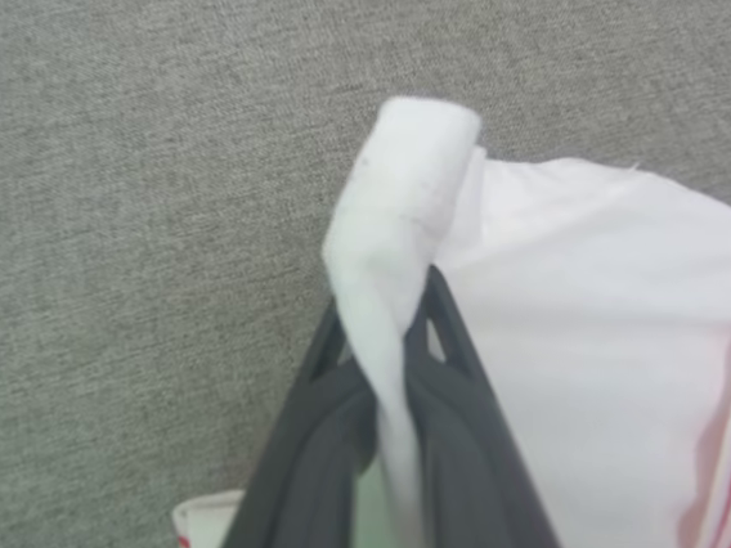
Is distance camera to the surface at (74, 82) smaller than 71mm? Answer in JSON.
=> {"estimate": false}
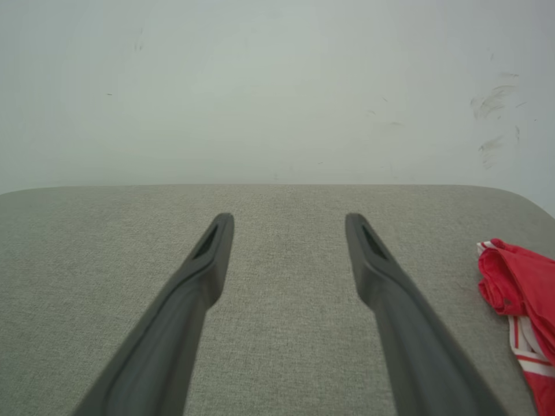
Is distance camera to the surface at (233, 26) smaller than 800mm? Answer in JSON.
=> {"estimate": true}
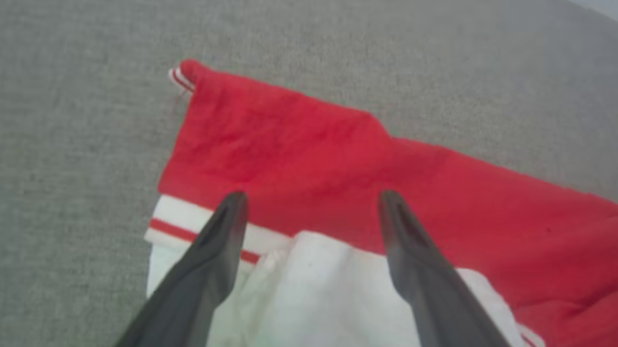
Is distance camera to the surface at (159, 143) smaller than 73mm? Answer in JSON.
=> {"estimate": false}
